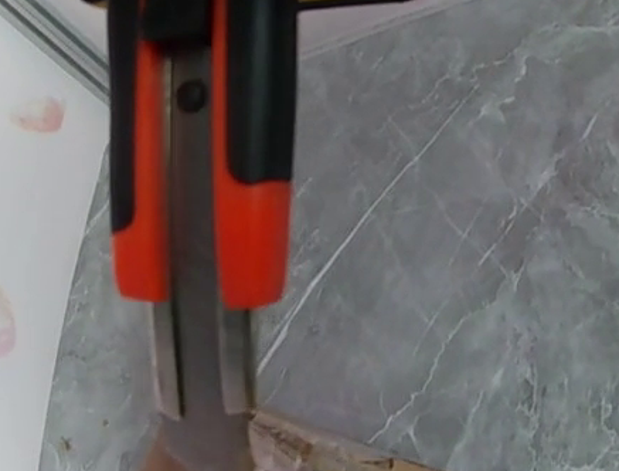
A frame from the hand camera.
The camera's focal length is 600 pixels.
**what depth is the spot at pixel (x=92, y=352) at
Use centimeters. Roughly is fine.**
Somewhere near 52cm.

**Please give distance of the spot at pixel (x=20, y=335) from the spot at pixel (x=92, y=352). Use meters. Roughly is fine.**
Best guess: 0.08m.

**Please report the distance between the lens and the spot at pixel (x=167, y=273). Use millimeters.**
The camera is 99mm from the spot at pixel (x=167, y=273).

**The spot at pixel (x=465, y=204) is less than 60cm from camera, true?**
yep

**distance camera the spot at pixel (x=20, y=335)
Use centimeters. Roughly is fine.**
It's 51cm away.

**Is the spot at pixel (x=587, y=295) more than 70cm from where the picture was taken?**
nope

